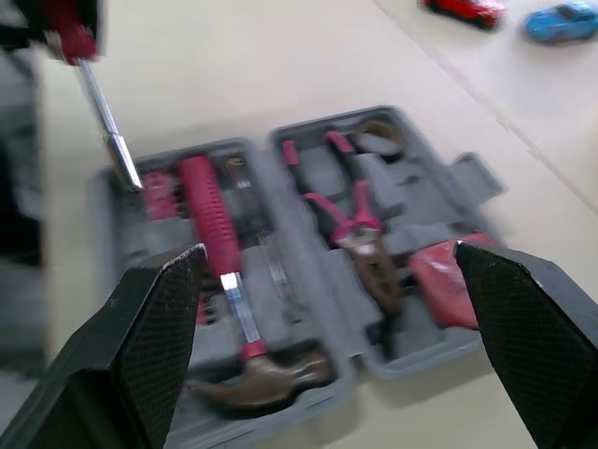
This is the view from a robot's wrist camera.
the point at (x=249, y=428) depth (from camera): 17.2 cm
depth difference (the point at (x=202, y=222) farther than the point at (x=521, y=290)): 16.8 cm
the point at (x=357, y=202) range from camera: 25.5 cm
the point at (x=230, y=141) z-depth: 27.8 cm
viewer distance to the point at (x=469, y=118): 33.2 cm
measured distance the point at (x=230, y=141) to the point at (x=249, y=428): 19.5 cm
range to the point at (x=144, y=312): 6.5 cm
